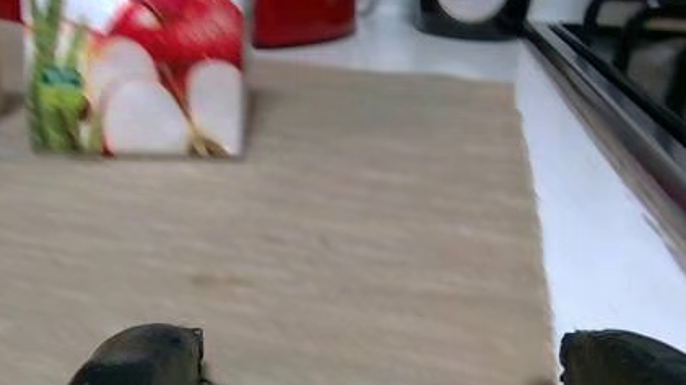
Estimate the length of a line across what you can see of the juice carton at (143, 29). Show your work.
Physical size ≈ 6.6 cm
Endpoints: (26, 29), (247, 29)
Size in the image = 247 - 26 = 221 px
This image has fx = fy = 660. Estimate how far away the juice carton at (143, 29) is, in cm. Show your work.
Distance = focal length · physical size / size in the image = 660 · 6.6 / 221 = 19.7 cm
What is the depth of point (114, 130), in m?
0.20
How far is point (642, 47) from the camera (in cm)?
38.3
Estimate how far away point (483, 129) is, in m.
0.26
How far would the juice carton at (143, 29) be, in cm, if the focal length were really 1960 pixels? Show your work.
Distance = focal length · physical size / size in the image = 1960 · 6.6 / 221 = 58.5 cm
